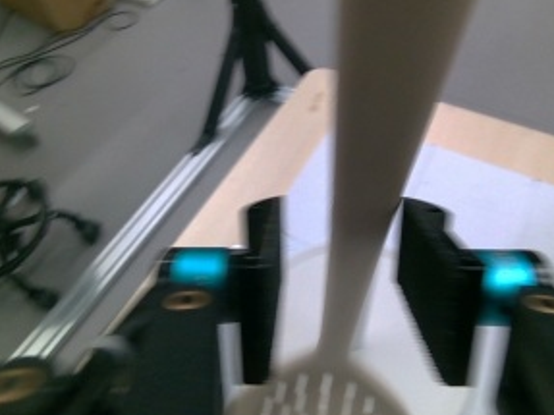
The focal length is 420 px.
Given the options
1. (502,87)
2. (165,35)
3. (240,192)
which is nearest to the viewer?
(240,192)

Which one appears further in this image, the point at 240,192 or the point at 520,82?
the point at 520,82

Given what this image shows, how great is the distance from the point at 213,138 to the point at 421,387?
1.210m

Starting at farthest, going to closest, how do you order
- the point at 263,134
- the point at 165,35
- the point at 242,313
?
the point at 165,35 > the point at 263,134 > the point at 242,313

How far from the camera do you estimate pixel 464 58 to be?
161.4cm

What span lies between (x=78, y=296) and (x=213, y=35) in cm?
118.0

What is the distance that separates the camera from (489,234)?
0.436 metres

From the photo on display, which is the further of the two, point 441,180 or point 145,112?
point 145,112

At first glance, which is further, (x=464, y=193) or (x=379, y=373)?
(x=464, y=193)

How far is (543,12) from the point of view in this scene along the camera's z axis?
1747 mm

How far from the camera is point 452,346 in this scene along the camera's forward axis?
0.274 ft

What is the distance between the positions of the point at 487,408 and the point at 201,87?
147.3 cm

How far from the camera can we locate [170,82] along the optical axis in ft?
5.354

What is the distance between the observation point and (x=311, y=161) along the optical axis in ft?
1.691

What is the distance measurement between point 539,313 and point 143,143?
1492 mm

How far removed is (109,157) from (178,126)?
0.252m

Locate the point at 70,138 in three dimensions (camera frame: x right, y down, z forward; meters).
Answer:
(-0.713, -0.241, 1.495)

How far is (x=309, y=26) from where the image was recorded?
5.813 ft

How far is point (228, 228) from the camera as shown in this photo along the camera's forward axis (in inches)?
18.95

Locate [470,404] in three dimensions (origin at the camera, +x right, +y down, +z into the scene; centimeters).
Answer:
(16.5, 16.8, 34.5)

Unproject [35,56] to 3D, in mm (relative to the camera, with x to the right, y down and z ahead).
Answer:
(-988, -619, 1779)

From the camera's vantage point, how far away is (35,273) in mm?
1204

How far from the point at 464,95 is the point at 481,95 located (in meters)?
0.063
